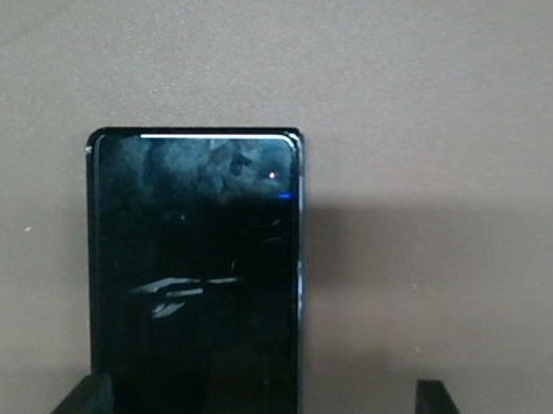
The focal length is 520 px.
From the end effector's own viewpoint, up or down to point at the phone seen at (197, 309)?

up

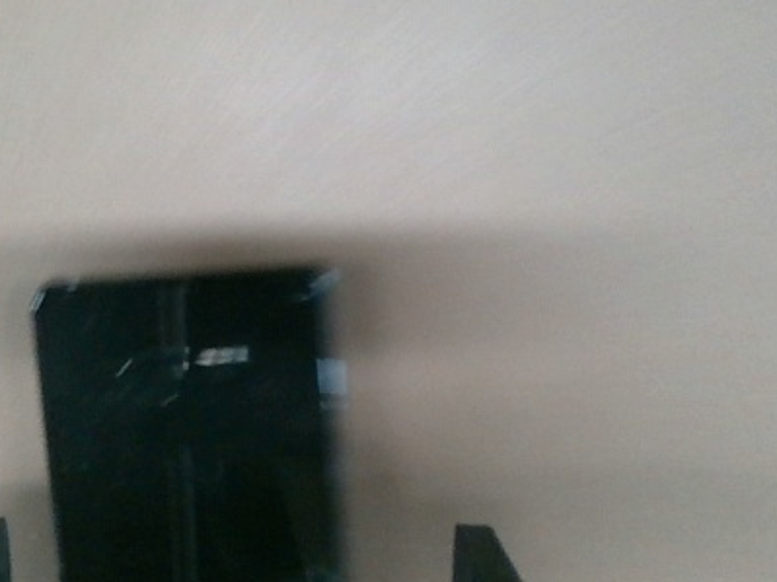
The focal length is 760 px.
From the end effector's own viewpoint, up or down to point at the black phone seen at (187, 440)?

up

